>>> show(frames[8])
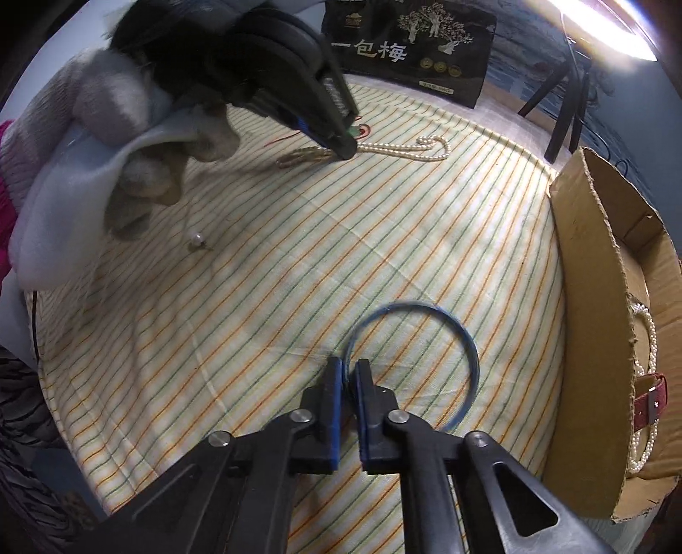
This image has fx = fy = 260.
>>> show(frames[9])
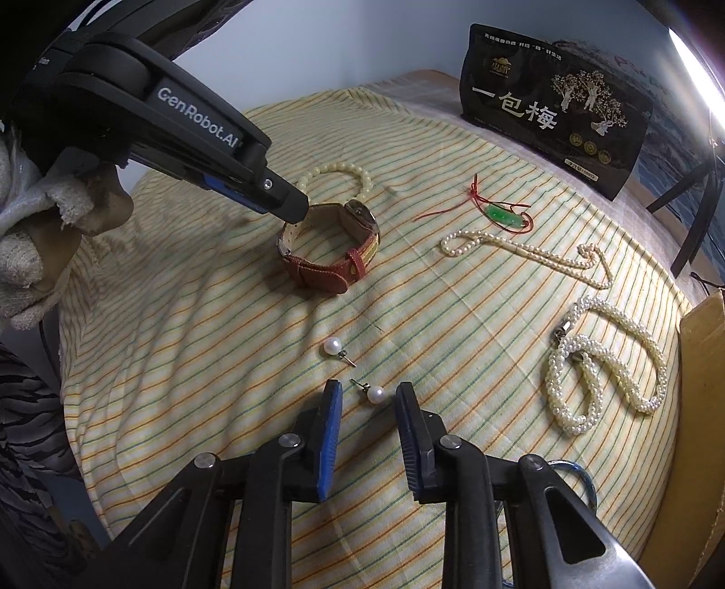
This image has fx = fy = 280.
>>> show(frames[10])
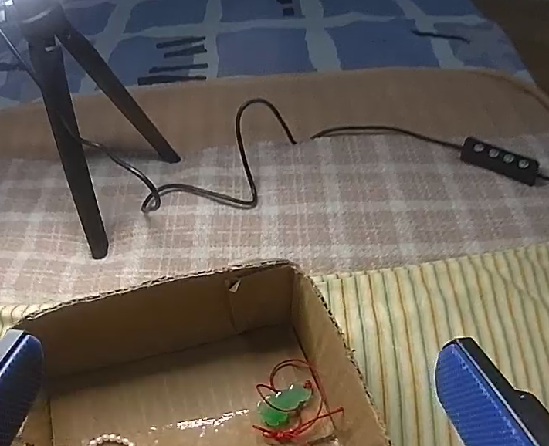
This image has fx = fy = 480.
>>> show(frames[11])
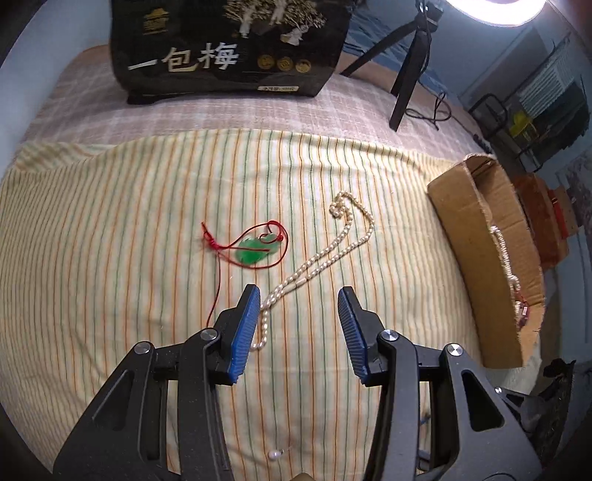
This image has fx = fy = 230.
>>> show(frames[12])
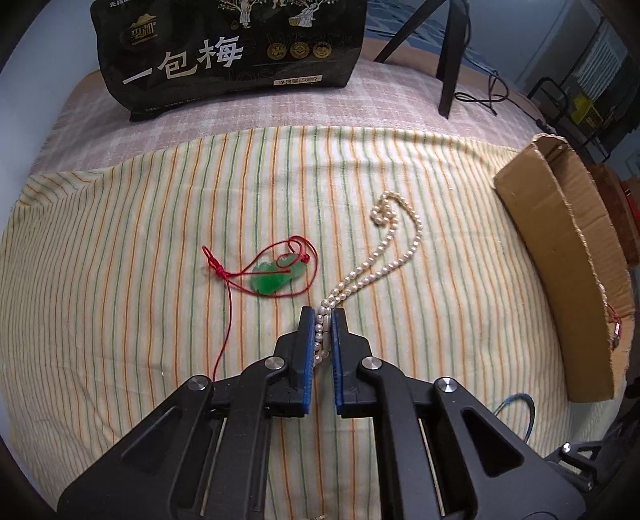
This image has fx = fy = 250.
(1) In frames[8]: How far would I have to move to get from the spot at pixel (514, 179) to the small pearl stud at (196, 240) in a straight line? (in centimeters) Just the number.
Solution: 26.1
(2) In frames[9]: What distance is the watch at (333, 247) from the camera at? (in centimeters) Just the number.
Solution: 16.7
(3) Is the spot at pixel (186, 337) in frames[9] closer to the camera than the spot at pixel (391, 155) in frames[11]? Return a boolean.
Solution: true
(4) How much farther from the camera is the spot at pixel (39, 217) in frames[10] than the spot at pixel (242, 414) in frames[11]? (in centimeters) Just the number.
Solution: 24.8
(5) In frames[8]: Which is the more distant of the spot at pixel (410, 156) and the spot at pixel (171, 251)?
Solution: spot at pixel (410, 156)
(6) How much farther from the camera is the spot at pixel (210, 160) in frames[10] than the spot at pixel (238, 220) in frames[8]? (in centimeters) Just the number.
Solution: 23.7
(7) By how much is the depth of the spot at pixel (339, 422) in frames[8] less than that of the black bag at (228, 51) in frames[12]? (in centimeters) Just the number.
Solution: 6.8
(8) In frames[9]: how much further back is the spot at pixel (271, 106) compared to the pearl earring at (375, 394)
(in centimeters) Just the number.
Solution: 16.9
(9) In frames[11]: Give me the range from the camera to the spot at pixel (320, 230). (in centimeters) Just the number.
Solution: 17.8
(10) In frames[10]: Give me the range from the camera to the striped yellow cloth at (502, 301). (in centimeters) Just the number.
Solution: 28.5
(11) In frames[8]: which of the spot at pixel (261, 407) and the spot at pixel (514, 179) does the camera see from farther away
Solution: spot at pixel (514, 179)
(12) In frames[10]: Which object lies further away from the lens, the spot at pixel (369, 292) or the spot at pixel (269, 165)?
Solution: spot at pixel (269, 165)
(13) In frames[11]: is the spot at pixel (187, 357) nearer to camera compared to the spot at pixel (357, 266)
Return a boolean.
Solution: true
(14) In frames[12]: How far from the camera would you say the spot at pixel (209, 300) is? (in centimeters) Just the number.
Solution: 12.0
